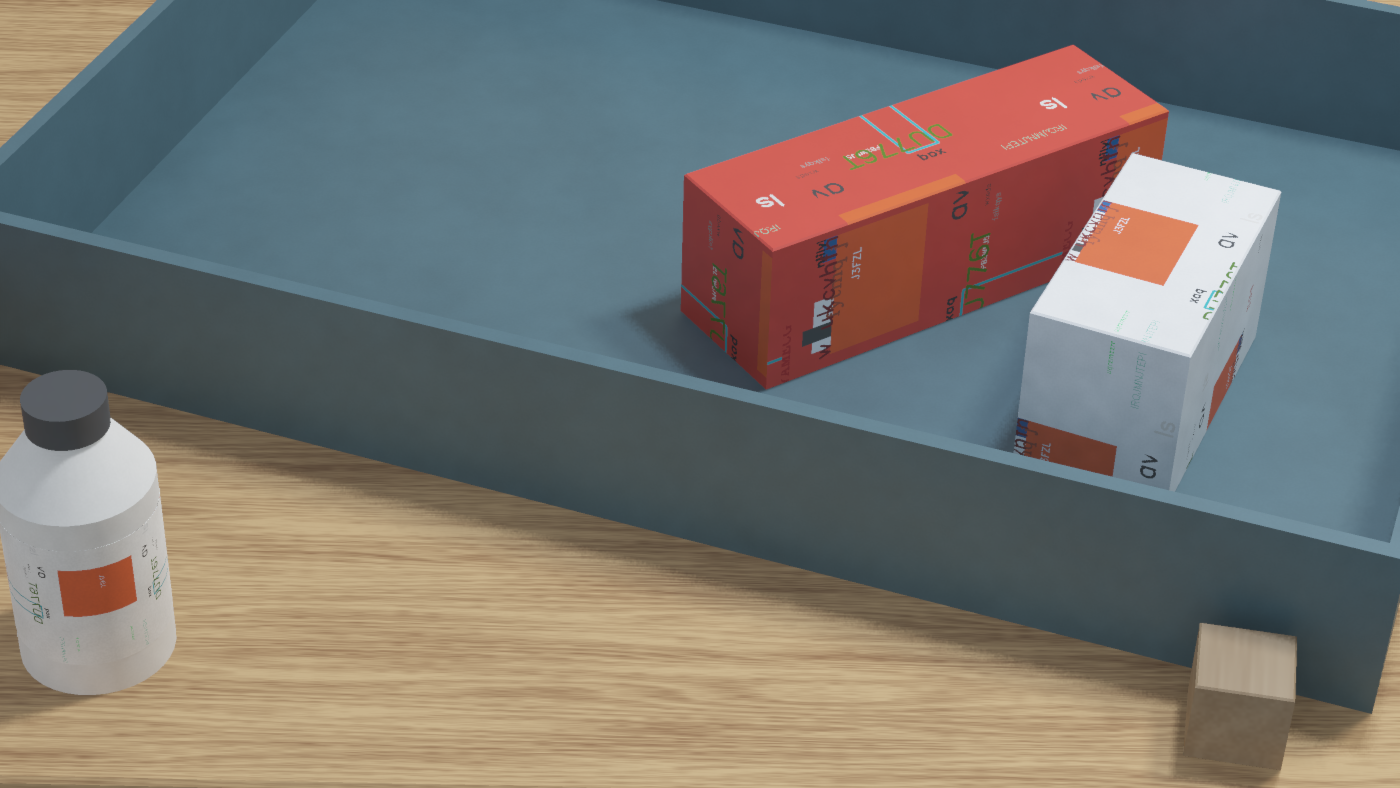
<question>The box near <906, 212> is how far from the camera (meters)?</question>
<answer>1.176 m</answer>
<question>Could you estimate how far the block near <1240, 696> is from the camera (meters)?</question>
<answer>1.000 m</answer>
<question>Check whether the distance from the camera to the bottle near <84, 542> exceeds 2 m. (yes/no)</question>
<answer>No</answer>
